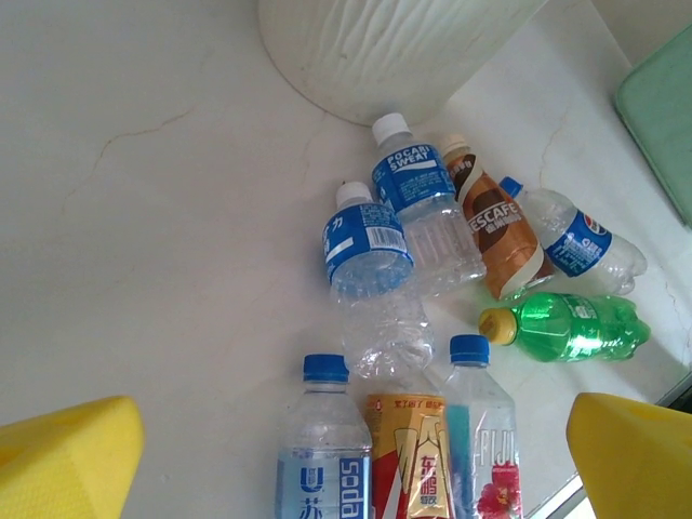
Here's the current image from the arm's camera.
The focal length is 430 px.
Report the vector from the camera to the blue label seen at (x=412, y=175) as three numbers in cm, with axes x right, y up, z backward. [5.3, 6.7, -34.2]
